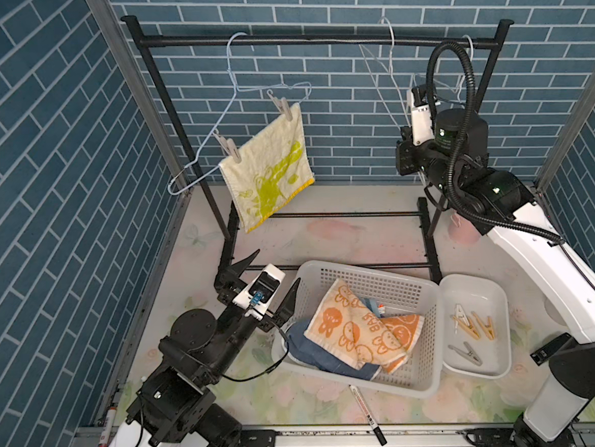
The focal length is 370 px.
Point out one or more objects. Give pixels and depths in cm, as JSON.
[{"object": "blue patterned towel", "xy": [305, 349], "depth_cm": 81.8}, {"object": "orange patterned towel", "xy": [346, 329], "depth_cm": 82.4}, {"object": "white rectangular tray", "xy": [476, 340], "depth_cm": 90.0}, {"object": "white perforated plastic basket", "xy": [404, 293], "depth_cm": 91.9}]
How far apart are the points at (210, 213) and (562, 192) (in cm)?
104.9
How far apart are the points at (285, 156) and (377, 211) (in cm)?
39.8
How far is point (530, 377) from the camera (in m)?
0.85
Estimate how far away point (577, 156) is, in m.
1.09
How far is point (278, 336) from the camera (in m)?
0.80
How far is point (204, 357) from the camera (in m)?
0.49
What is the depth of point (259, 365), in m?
0.86
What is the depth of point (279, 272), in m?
0.56
